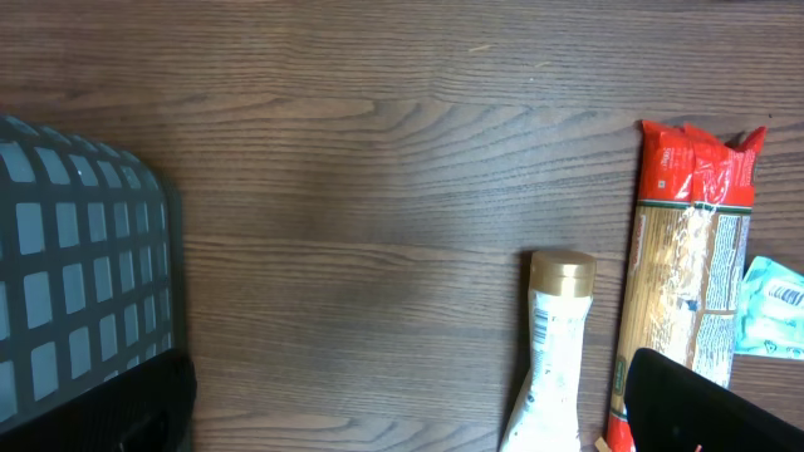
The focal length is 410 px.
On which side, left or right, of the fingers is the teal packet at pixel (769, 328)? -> right
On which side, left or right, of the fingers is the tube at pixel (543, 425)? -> right
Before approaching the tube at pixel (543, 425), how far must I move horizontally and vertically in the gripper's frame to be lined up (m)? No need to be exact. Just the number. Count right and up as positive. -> [0.11, -0.21]
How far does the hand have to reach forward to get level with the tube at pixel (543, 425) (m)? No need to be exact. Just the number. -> 0.15
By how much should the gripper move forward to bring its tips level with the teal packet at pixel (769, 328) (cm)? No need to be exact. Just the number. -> 19
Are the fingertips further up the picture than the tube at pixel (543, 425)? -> yes
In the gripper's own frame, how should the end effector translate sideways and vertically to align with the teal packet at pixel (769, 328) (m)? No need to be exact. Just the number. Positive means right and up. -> [0.30, -0.15]
